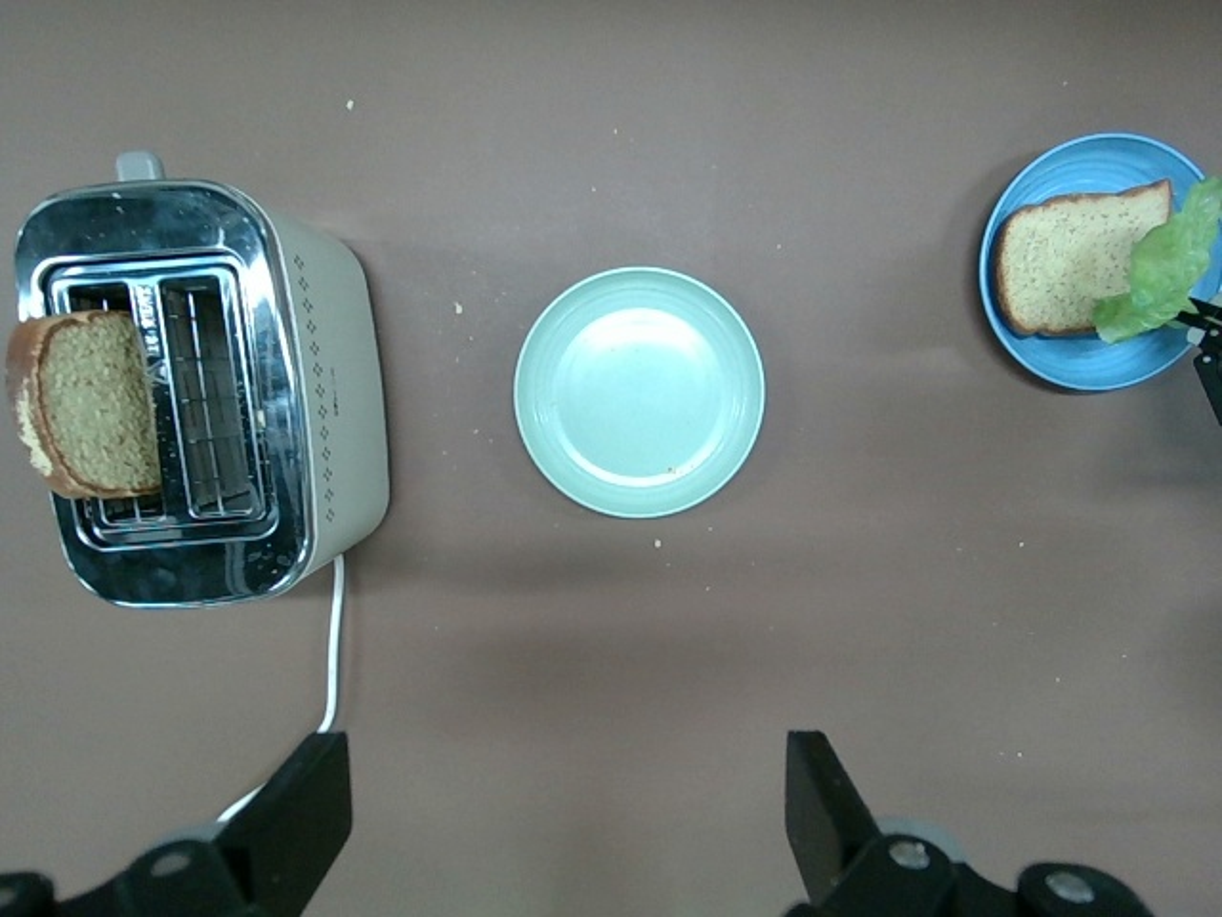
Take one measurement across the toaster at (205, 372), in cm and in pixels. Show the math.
Physical size ≈ 24.2 cm
Edges: (173, 180), (243, 598)
Size in the image = sqrt((243 - 173)^2 + (598 - 180)^2) = 424 px
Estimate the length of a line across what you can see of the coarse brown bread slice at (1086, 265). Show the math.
Physical size ≈ 9.2 cm
Edges: (1076, 193), (1093, 310)
Size in the image = sqrt((1093 - 1076)^2 + (310 - 193)^2) = 118 px
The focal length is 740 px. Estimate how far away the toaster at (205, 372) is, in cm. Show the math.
Depth = focal length * physical size / size in the image = 740 * 24.2 / 424 = 42.2 cm
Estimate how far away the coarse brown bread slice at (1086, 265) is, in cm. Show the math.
Depth = focal length * physical size / size in the image = 740 * 9.2 / 118 = 57.7 cm
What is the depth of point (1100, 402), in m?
0.615
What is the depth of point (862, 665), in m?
0.642
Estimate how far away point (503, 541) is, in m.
0.623
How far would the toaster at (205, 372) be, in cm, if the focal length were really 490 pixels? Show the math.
Depth = focal length * physical size / size in the image = 490 * 24.2 / 424 = 28.0 cm
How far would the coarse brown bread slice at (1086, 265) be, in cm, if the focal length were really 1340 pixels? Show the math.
Depth = focal length * physical size / size in the image = 1340 * 9.2 / 118 = 104.5 cm
